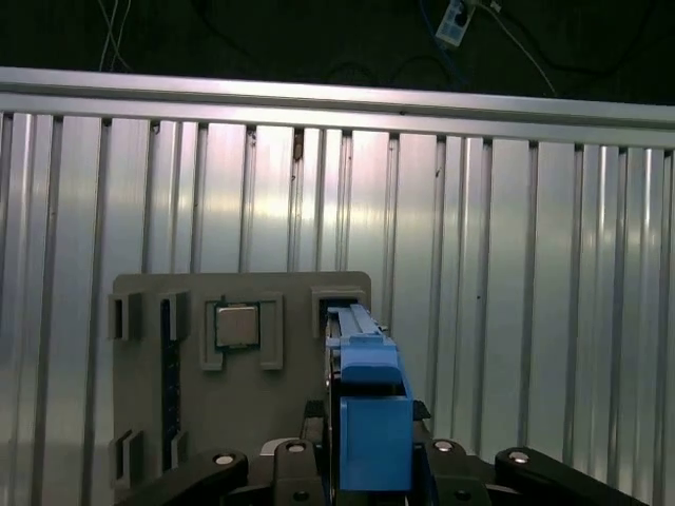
which one closer to camera, the square processor chip @ (236, 325) or point (571, 28)?
1: point (571, 28)
2: the square processor chip @ (236, 325)
2
The plate @ (284, 422) is how far from the camera?
1: 335 mm
2: 162 mm
1
i need the depth for point (360, 110)
1: 1494 mm
2: 929 mm
3: 359 mm
4: 577 mm
3
What's the camera's distance to point (203, 412)?
1: 504 mm
2: 1146 mm
3: 334 mm
4: 760 mm
3
Where along the depth axis is point (113, 374), counting from the camera?
1: 332 mm
2: 528 mm
3: 1330 mm
4: 838 mm
1
Depth of point (207, 404) from the viewer?
1: 690 mm
2: 1427 mm
3: 334 mm
3
What's the distance from my viewpoint to point (598, 224)?
1: 358 mm
2: 123 mm
3: 72 mm
4: 210 mm
1
